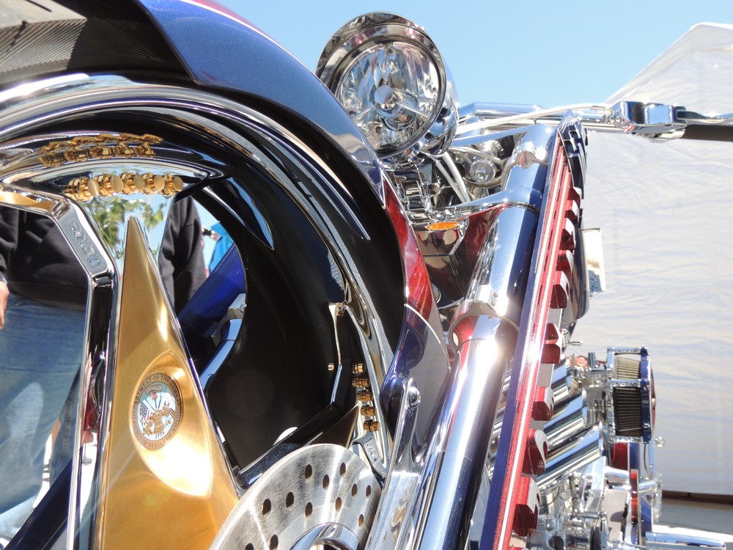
Which is larger in absolute terms, the gold bead trim located at (124, 185) or the circular seal emblem located at (157, 411)?
The gold bead trim.
What's the biggest dimension of the chrome headlight housing located at (392, 86), in inches?
6.7 in.
What distance is the chrome headlight housing located at (392, 86) from the camera at, in inches?
43.4 in.
How far is the circular seal emblem located at (157, 411) from me, looking through this camera, in inches?
31.1 in.
